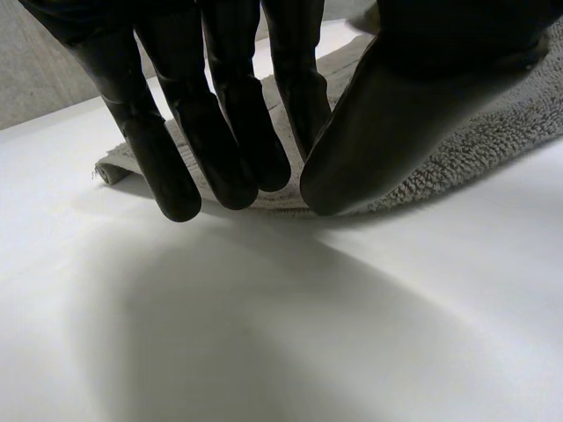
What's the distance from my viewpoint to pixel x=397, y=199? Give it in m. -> About 0.200 meters.
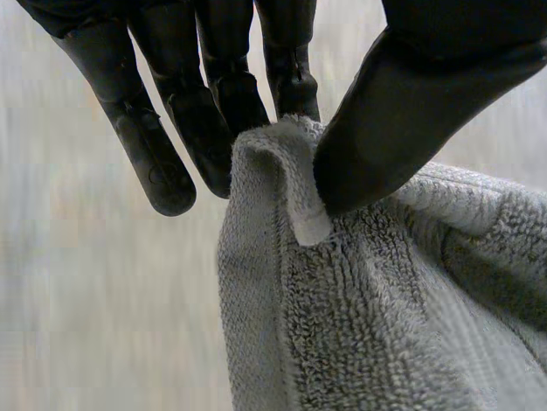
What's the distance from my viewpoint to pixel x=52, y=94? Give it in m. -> About 0.479 meters.
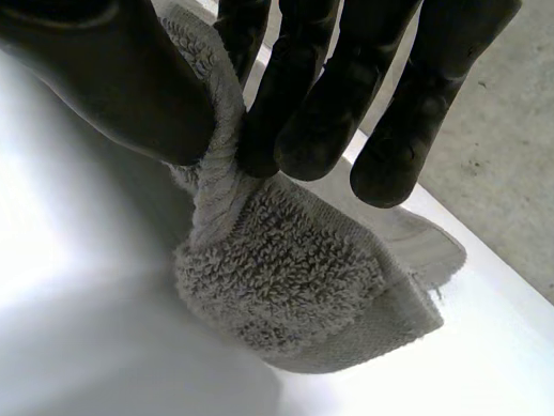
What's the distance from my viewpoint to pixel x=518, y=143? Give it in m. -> About 0.612 meters.
